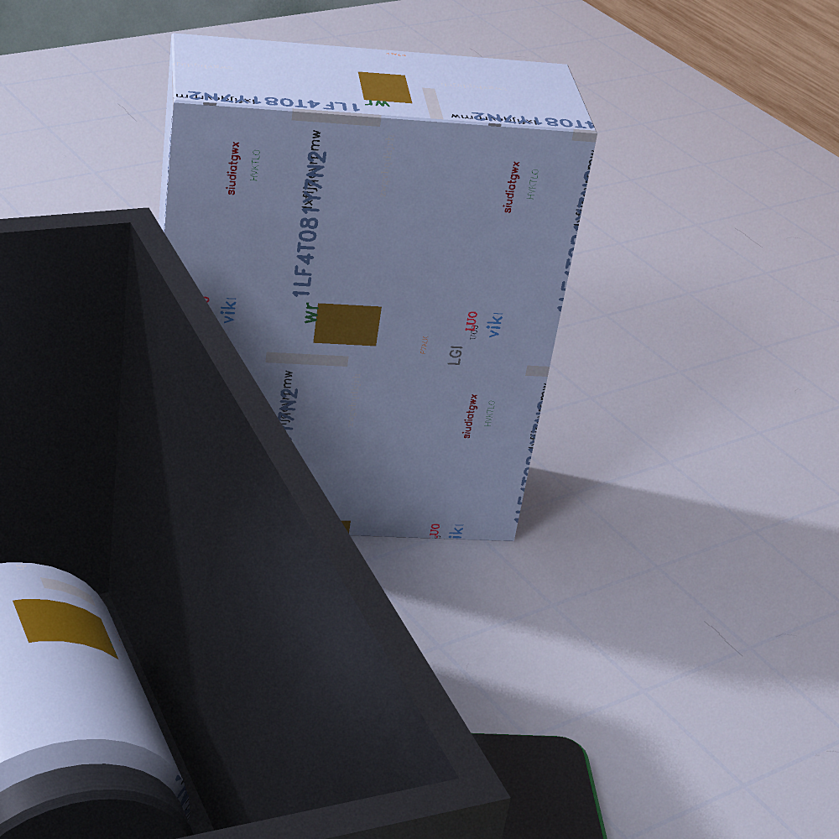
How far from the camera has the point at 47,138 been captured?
3.582 ft

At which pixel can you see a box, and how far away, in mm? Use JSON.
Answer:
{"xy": [383, 259], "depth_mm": 750}

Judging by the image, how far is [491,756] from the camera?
71.4 centimetres

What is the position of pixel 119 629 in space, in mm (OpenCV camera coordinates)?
(-116, 82, 752)

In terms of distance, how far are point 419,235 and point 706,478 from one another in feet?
0.74

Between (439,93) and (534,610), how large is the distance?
8.51 inches

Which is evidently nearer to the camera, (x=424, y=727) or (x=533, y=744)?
(x=424, y=727)

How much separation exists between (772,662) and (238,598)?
27.3 centimetres

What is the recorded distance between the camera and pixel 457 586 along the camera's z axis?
0.81 meters

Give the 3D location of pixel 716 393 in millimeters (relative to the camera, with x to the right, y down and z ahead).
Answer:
(147, -13, 963)

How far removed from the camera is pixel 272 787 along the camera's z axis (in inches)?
23.89

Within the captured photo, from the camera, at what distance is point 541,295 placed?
2.520ft

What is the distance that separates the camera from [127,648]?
74.4cm

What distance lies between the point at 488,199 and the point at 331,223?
0.06 meters

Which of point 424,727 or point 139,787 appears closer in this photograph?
point 424,727

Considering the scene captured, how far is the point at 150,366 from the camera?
26.60 inches

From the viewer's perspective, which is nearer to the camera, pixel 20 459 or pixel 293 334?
pixel 20 459

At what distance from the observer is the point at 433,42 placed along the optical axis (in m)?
1.28
